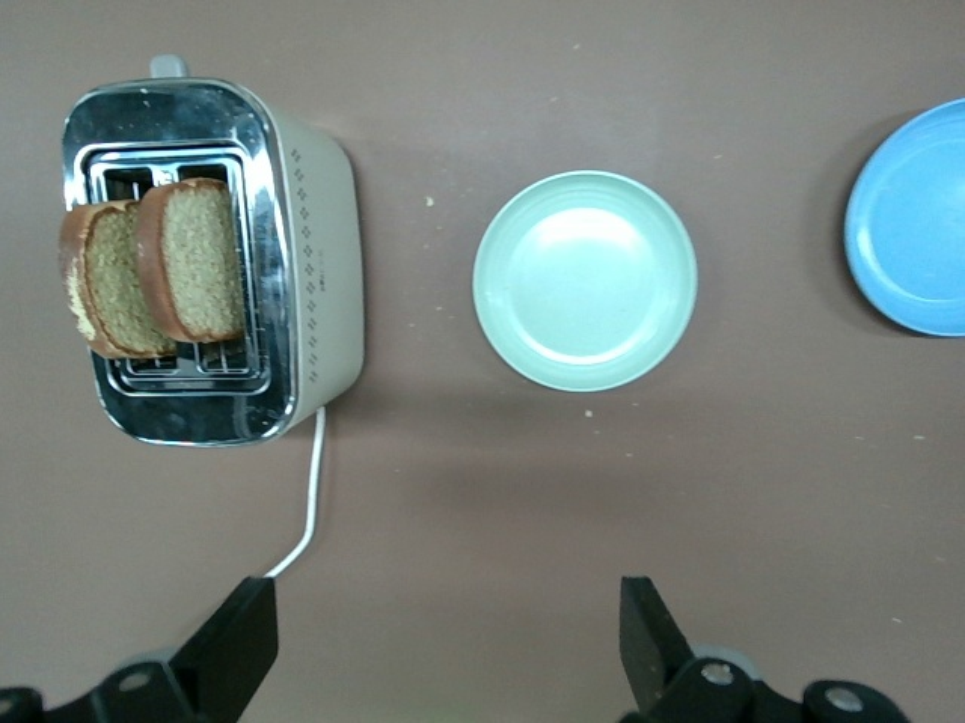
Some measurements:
To touch the toaster, the robot must shift its gripper 0.196 m left, 0.199 m up and 0.229 m forward.
My fingers reach the plate at column 584, row 274 once I move 0.099 m right, 0.115 m up and 0.392 m forward.
The gap from the gripper tips to the bread slice at column 98, row 247 is around 0.336 m.
